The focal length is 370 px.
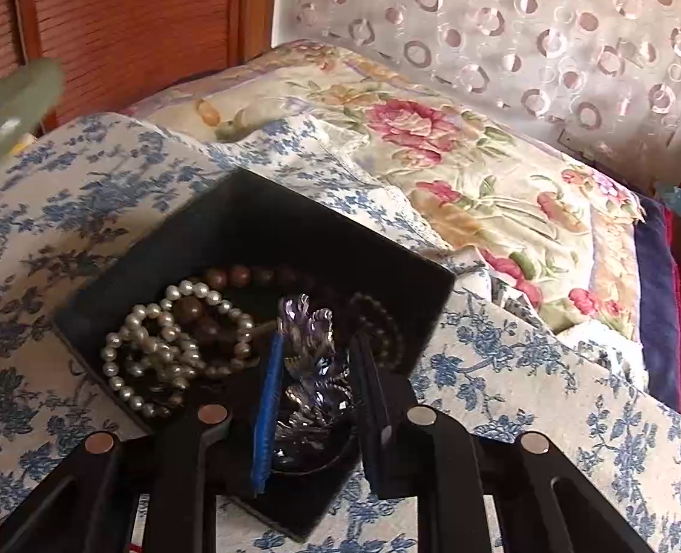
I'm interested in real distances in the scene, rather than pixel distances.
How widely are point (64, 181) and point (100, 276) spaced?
19.0 cm

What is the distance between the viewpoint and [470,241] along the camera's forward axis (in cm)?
67.9

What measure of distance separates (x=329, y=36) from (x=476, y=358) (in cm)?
213.1

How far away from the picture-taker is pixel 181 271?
18.5 cm

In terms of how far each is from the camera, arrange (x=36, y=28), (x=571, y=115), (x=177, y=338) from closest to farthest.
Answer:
(x=177, y=338) → (x=36, y=28) → (x=571, y=115)

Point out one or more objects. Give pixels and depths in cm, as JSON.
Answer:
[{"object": "purple crystal hair comb", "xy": [310, 359], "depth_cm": 12.4}, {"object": "black box", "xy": [258, 213], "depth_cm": 19.7}]

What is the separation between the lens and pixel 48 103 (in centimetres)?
7.0

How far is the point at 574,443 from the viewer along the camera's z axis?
0.174 metres

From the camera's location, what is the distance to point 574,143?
61.66 inches

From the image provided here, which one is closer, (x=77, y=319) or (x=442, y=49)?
(x=77, y=319)

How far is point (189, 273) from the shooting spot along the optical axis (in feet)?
0.628

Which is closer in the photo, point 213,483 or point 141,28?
point 213,483

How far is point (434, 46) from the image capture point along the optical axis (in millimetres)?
1600

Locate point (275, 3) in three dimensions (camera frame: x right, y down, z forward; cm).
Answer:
(-36.3, -162.5, 176.4)

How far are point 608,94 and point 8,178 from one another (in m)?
2.092

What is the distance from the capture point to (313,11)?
172.5 centimetres

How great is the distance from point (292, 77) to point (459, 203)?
636 mm

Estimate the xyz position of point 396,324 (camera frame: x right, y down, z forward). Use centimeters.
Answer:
(3.0, 2.6, 19.6)
